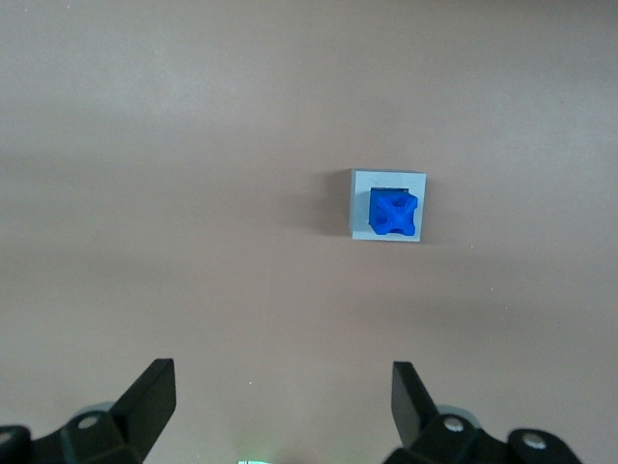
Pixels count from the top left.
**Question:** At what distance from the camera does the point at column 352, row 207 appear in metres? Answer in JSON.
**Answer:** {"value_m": 0.518}

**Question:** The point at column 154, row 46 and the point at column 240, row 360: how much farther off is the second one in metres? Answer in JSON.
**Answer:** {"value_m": 0.103}

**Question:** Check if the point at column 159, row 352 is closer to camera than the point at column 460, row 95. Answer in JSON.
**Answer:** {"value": false}

